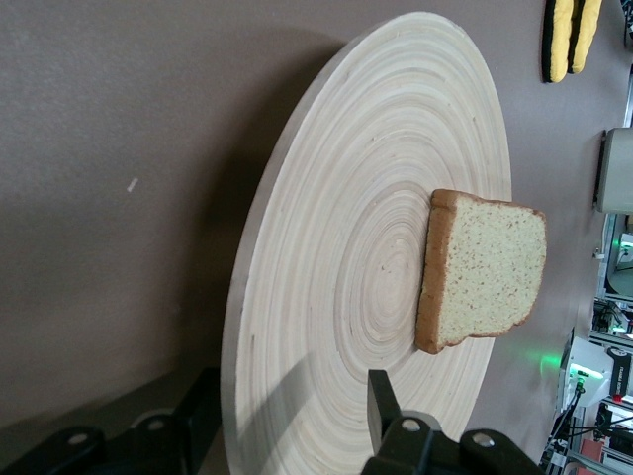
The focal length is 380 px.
Input: What's the horizontal offset of the bread seen at (x=485, y=257) from the tool tip in this view?
[a] left: 13 centimetres [b] right: 13 centimetres
Output: [b]
Input: Along the approach axis, how far is the bread seen at (x=485, y=257) ahead of the jaws?
[a] 59 centimetres [b] 27 centimetres [c] 13 centimetres [d] 127 centimetres
Output: [c]
Input: Which vertical adjustment, up or down in the camera picture, aims the jaws straight at the bread seen at (x=485, y=257)?
[a] up [b] down
Output: [a]
